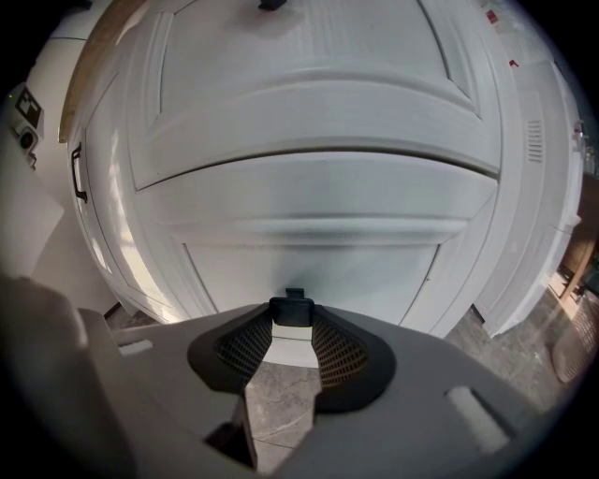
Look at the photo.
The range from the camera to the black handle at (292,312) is 10.0 centimeters.
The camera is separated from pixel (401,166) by 6.3 centimeters.
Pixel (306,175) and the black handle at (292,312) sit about 9.5 centimeters from each other.
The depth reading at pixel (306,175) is 7.5 centimeters.
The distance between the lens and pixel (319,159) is 7.0 centimeters.
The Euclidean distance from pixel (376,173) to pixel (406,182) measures 2.0 centimeters.
